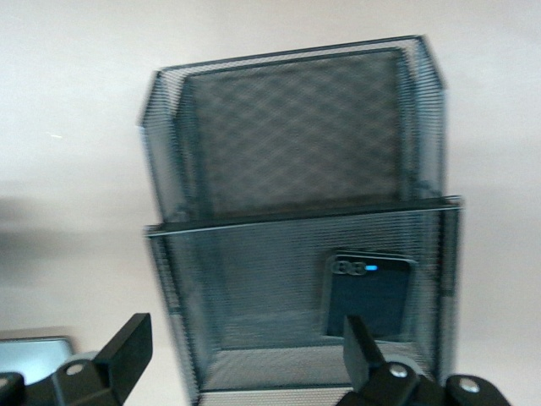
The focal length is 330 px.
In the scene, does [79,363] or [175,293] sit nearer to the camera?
[79,363]

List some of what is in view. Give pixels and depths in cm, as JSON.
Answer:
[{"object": "black phone", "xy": [370, 292], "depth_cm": 27.7}]

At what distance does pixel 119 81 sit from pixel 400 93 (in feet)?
1.066

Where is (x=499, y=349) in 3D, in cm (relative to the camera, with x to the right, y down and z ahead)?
(31.0, 19.9, 44.3)

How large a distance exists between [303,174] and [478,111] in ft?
0.682

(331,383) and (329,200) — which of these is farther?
(329,200)

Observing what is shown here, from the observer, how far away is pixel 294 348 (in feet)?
1.271

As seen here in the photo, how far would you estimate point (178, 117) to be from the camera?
347mm

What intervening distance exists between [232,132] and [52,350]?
1.434 feet

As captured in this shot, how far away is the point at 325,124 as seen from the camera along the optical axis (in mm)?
379

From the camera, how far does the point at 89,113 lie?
0.398m

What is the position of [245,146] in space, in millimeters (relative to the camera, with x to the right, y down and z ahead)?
(-32, -69, 394)

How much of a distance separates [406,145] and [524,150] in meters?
0.137

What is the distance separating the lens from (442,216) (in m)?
0.263

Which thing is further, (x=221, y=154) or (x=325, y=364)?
(x=221, y=154)

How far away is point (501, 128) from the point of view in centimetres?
36.6

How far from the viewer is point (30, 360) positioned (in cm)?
50.6

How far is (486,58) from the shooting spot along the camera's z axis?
0.348m
